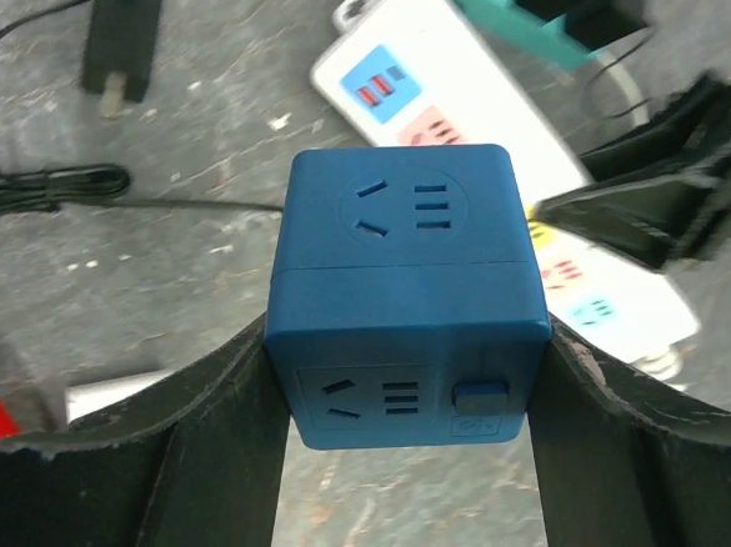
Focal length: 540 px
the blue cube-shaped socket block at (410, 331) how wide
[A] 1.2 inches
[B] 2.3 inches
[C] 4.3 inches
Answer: [B]
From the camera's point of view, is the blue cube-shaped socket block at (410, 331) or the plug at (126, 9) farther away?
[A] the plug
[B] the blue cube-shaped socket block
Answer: [A]
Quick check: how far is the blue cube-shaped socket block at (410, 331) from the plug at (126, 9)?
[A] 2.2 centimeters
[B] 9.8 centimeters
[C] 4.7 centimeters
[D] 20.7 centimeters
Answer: [D]
